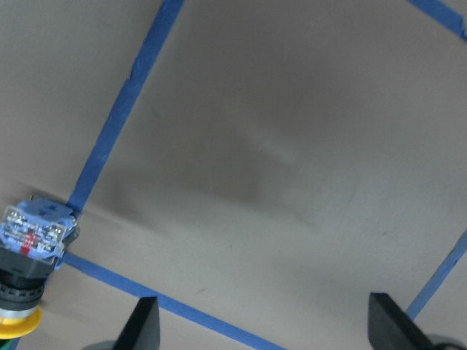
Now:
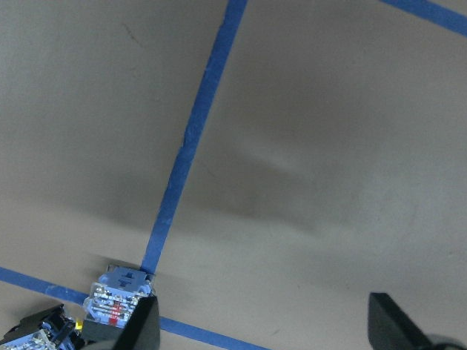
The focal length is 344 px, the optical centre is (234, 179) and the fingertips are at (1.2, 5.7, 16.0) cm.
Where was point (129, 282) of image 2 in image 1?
[50, 213]
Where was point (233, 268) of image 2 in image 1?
[166, 218]
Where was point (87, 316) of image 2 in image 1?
out of view
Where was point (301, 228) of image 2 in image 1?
[243, 185]
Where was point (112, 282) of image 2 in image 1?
[30, 210]
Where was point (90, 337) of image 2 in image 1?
out of view
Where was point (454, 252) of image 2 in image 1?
[387, 233]
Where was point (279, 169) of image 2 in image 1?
[227, 122]
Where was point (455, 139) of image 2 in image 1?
[405, 121]
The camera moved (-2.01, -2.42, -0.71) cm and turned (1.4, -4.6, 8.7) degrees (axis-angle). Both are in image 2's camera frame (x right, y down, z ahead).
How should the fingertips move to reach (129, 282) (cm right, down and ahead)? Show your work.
In image 1: (50, 213)
Lens distortion: small
Corrected for the turn = (50, 213) rotated by (-1.4, 4.6, -8.7) degrees = (91, 245)
Disparity in x = 91 - 129 = -38 px
Pixels from centre = 91 - 234 = -143 px
Depth = (focal length * move right - pixels from centre * move ahead) / disparity = (344 * (-2.01) - (-143) * (-0.71)) / (-38) = (-691.44 - 101.53) / (-38) = -792.97 / (-38) = 20.9 cm
Right of the camera = (x - centre x) * depth / focal length = (129 - 234) * 20.9 / 344 = -6.4 cm
Down from the camera = (y - centre y) * depth / focal length = (282 - 179) * 20.9 / 344 = 6.3 cm
From the fingertips = (right, down, depth) - fingertips = (-6.4, 6.3, 20.9) - (1.2, 5.7, 16.0) = (-7.6, 0.6, 4.9) cm
Between the fingers? no
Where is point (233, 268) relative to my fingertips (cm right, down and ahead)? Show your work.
In image 1: (166, 218)
Lens distortion: small
Corrected for the turn = (166, 218) rotated by (-1.4, 4.6, -8.7) degrees = (201, 234)
Disparity in y = 234 - 268 = -34 px
Pixels from centre = 234 - 179 = 55 px
Depth = (focal length * move down - pixels from centre * move ahead) / disparity = (344 * (-2.42) - 55 * (-0.71)) / (-34) = (-832.48 - (-39.05)) / (-34) = -793.43 / (-34) = 23.3 cm
Right of the camera = (x - centre x) * depth / focal length = (233 - 234) * 23.3 / 344 = -0.1 cm
Down from the camera = (y - centre y) * depth / focal length = (268 - 179) * 23.3 / 344 = 6.0 cm
From the fingertips = (right, down, depth) - fingertips = (-0.1, 6.0, 23.3) - (1.2, 5.7, 16.0) = (-1.3, 0.3, 7.3) cm
Between the fingers? no
